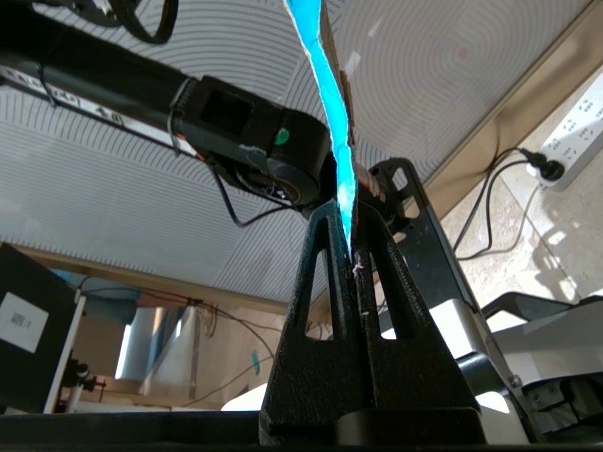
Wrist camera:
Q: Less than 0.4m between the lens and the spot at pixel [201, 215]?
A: no
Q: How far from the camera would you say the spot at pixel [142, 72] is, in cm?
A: 37.3cm
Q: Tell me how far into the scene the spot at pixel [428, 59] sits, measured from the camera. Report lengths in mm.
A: 817mm
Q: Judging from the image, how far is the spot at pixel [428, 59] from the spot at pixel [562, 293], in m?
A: 0.524m
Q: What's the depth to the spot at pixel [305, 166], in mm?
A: 362mm
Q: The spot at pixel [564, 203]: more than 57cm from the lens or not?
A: yes
